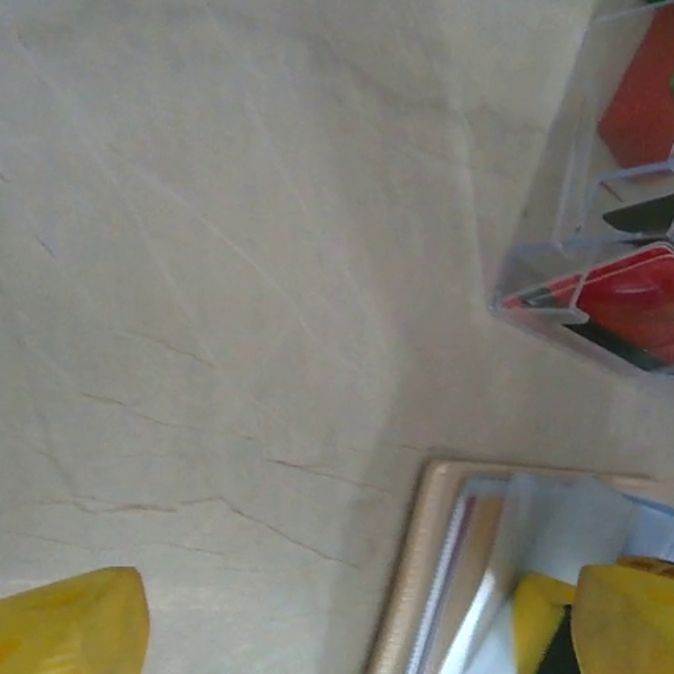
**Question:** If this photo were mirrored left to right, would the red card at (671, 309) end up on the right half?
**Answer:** no

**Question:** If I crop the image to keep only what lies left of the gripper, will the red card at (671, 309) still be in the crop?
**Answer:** no

